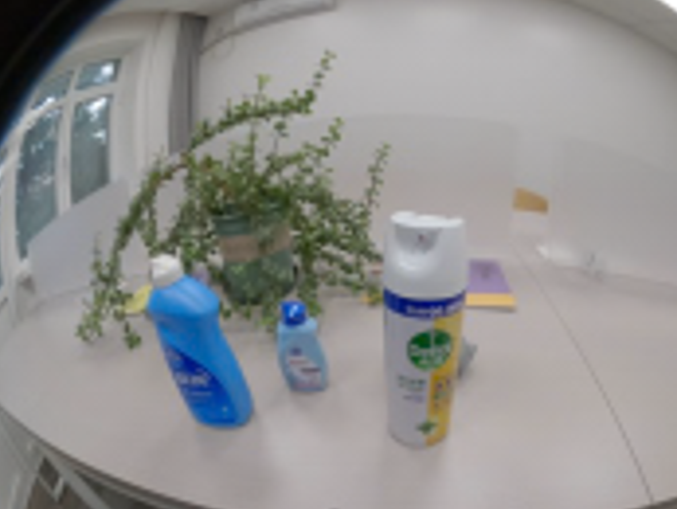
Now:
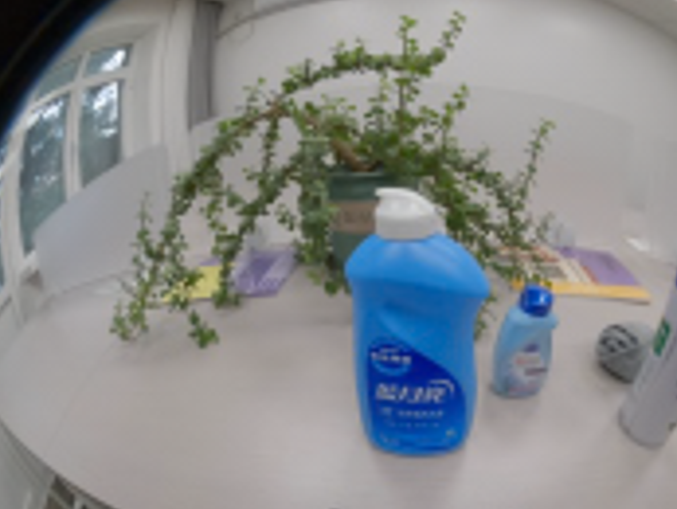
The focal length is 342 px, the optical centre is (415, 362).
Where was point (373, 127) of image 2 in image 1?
[244, 173]
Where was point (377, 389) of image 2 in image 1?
[175, 376]
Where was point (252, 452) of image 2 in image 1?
[135, 418]
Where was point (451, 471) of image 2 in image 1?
[232, 440]
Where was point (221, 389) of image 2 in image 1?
[132, 378]
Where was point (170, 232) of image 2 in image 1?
[112, 265]
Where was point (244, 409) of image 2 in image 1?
[140, 391]
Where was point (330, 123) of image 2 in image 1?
[210, 176]
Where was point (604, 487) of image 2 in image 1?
[341, 471]
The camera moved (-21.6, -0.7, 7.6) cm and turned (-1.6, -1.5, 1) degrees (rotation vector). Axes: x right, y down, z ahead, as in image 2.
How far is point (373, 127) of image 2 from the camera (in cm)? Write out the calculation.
Same point in image 1: (244, 173)
Lens distortion: too large to triangulate
Depth ≈ 34.5 cm
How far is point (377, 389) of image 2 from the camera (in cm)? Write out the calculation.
Same point in image 1: (175, 376)
Lens distortion: too large to triangulate
Depth ≈ 22.4 cm
